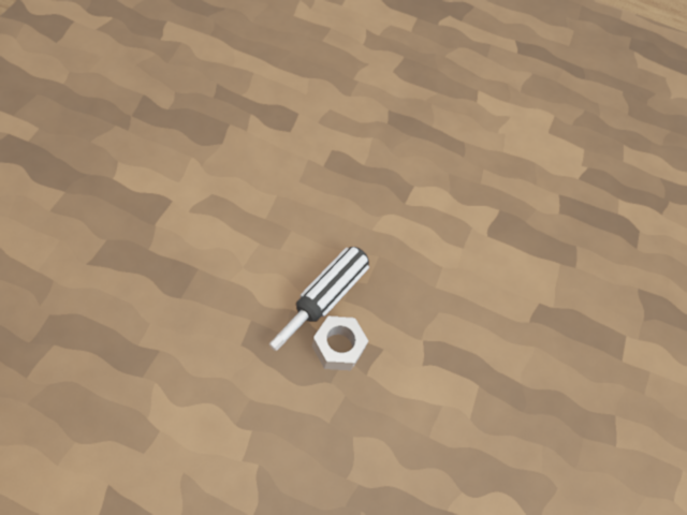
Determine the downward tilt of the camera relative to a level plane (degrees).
60
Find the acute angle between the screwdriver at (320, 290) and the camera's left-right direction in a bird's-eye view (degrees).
51
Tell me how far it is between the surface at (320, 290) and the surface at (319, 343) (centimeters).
5
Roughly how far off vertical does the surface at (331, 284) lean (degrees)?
82
